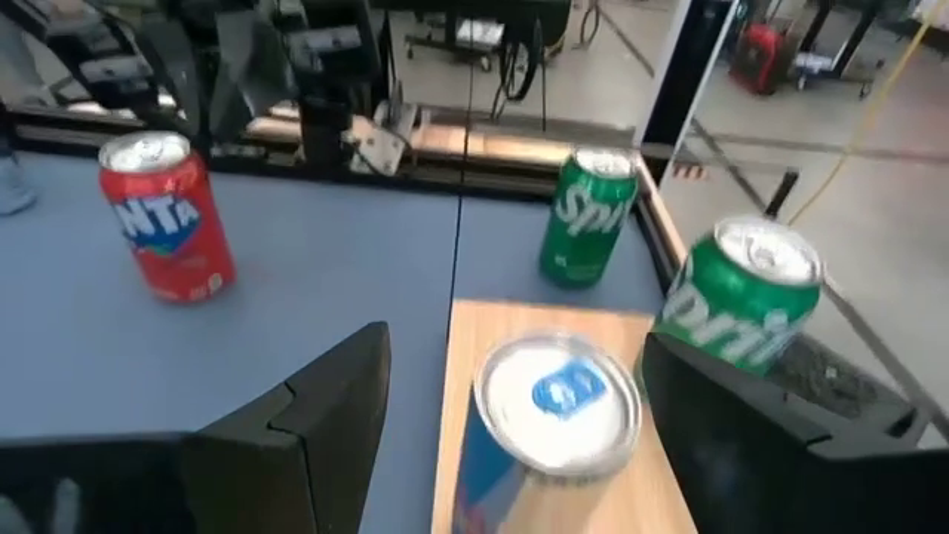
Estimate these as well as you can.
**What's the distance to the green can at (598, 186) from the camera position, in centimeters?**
37.8 centimeters

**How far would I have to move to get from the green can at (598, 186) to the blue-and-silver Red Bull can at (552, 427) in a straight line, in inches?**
10.7 inches

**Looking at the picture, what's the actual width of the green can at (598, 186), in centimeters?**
5.9 centimeters

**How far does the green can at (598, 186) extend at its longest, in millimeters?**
123 millimeters

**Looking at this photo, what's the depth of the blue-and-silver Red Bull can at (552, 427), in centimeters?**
13.9 centimeters

